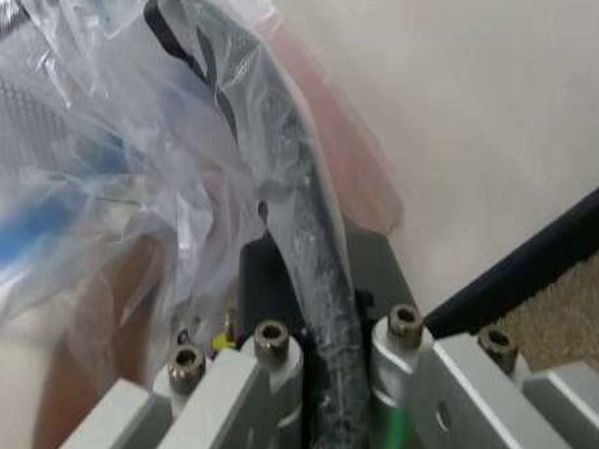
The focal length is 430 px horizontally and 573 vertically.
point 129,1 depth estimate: 0.121 metres
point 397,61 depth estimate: 0.340 metres
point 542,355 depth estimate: 0.427 metres
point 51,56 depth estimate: 0.142 metres
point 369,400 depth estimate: 0.099 metres
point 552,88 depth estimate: 0.358 metres
